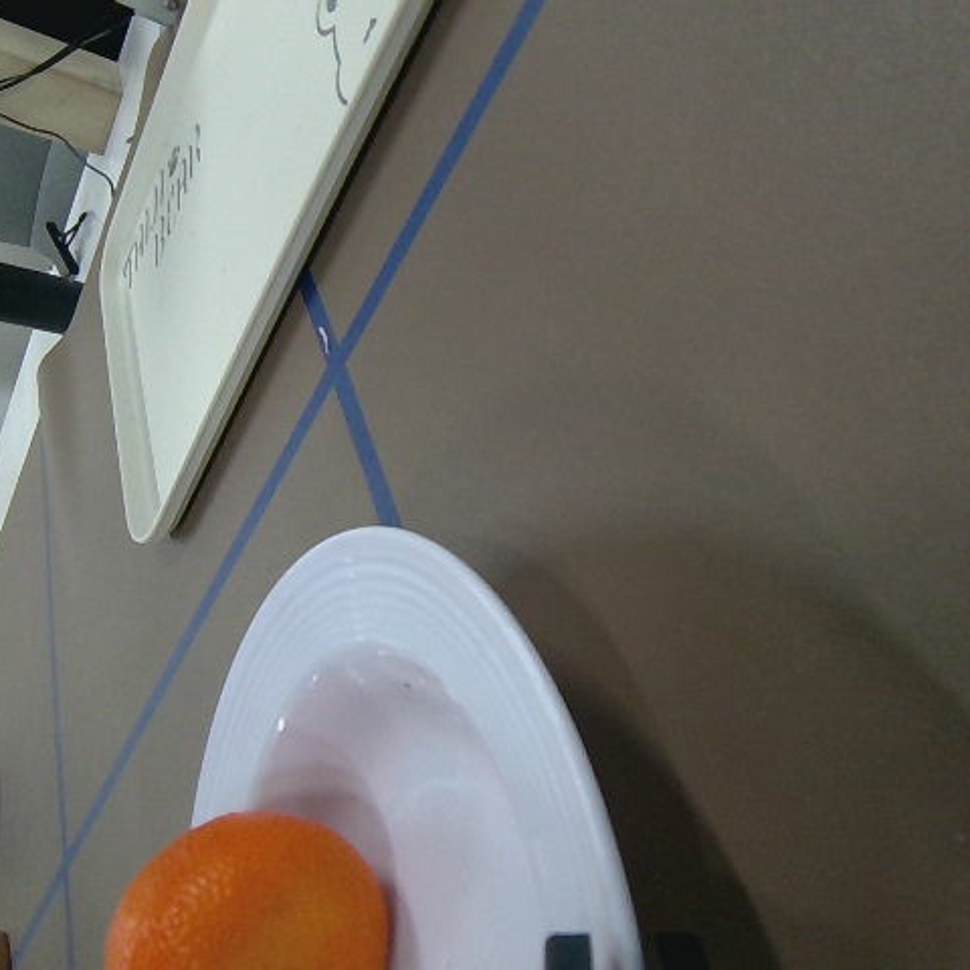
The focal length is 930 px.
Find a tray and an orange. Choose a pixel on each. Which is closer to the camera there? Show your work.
Tray: at (271, 89), depth ≈ 44.0 cm
Orange: at (267, 890), depth ≈ 20.9 cm
Compare the depths: 20.9 < 44.0
Closer to the camera: orange
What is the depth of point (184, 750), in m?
0.423
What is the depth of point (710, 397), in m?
0.202
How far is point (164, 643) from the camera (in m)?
0.464
